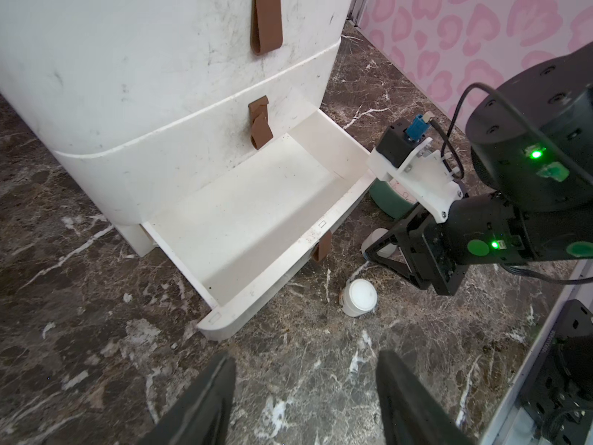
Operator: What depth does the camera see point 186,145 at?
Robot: 7.4 in
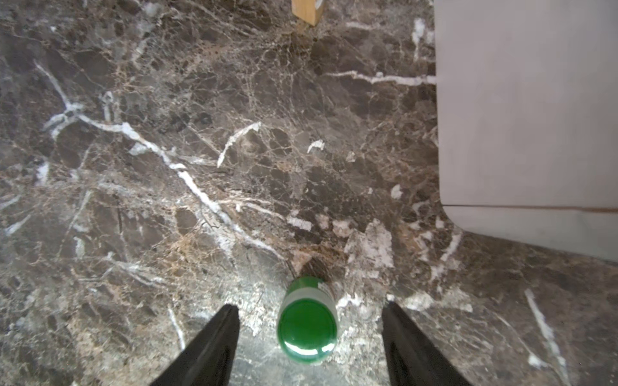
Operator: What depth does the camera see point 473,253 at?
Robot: 5.6 in
